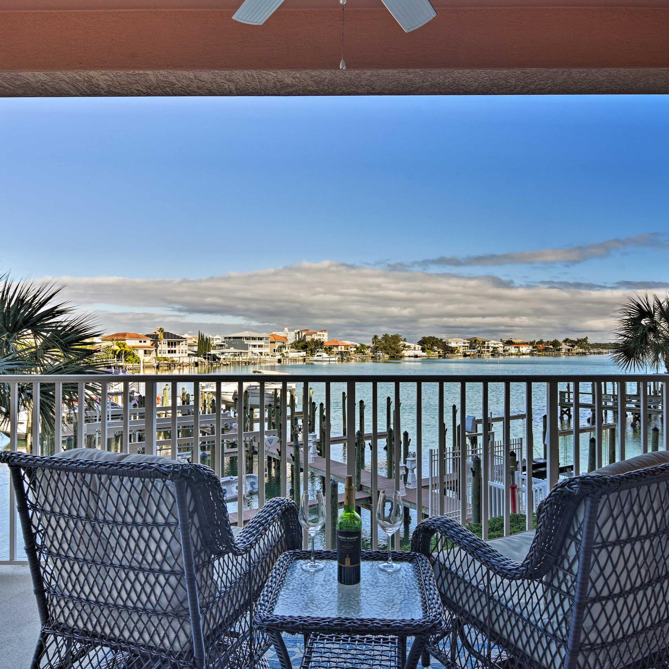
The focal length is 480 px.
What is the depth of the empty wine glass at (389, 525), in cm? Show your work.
Endpoints: (393, 490), (393, 572)
True size ≈ 25.7 cm
Size in pixels = 572 - 490 = 82 px
Depth = focal length * true size / size in pixels = 480 * 25.7 / 82 = 150.4 cm
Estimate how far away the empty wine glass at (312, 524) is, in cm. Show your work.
Endpoints: (317, 490), (317, 571)
True size ≈ 26.0 cm
Size in pixels = 571 - 490 = 81 px
Depth = focal length * true size / size in pixels = 480 * 26.0 / 81 = 154.1 cm
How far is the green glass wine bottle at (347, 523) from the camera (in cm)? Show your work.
Endpoints: (349, 475), (349, 585)
True size ≈ 32.1 cm
Size in pixels = 585 - 475 = 110 px
Depth = focal length * true size / size in pixels = 480 * 32.1 / 110 = 140.1 cm
